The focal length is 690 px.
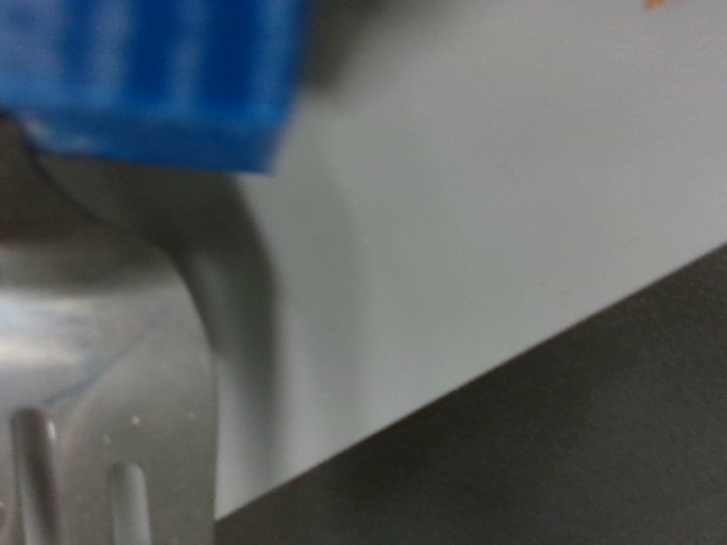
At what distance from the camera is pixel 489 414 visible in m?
0.307

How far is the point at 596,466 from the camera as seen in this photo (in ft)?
0.867

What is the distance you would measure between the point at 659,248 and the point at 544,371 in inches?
8.44

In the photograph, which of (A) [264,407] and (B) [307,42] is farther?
(A) [264,407]

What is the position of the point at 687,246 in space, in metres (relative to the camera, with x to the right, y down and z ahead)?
(0.046, -0.003, 0.103)

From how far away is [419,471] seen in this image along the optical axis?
0.305 meters

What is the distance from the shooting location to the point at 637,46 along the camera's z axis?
8.3cm

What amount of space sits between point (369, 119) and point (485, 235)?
0.024 m

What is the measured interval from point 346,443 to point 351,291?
3.3 centimetres

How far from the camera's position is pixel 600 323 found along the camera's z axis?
12.24 inches

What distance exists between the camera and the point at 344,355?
4.21 inches

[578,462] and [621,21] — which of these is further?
[578,462]

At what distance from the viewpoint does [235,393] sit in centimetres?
10.9

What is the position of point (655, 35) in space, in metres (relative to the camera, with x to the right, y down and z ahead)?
(0.033, -0.028, 0.082)

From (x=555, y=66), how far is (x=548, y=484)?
0.717ft

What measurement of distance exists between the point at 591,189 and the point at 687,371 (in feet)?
0.679

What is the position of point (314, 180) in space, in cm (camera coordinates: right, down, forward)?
(-0.8, -1.1, 8.8)

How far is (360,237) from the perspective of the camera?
94mm

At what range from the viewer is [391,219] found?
0.305 ft

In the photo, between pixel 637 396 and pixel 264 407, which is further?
pixel 637 396

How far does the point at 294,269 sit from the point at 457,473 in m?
0.220

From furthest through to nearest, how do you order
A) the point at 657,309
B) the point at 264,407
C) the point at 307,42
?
the point at 657,309 → the point at 264,407 → the point at 307,42

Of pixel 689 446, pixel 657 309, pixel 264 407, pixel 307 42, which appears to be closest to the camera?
pixel 307 42
